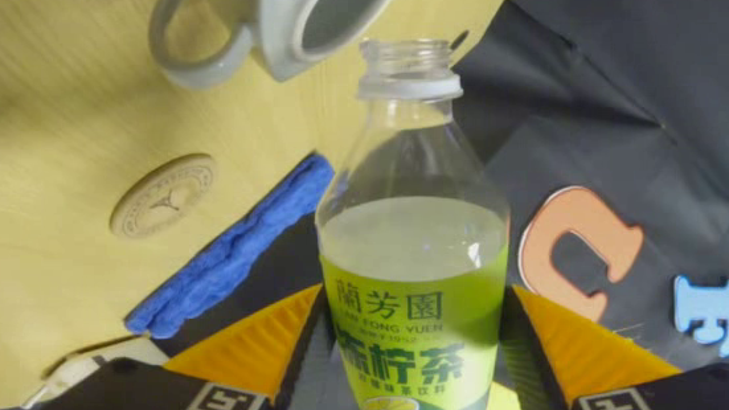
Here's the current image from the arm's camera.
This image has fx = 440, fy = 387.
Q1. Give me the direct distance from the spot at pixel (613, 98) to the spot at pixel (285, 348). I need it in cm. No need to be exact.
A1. 119 cm

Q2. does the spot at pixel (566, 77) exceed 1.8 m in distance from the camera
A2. no

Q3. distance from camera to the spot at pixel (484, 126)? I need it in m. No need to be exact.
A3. 0.84 m

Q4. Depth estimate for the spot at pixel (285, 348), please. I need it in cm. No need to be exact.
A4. 11 cm

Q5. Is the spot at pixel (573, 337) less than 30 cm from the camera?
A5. yes

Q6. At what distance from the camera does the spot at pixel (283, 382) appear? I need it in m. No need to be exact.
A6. 0.10 m

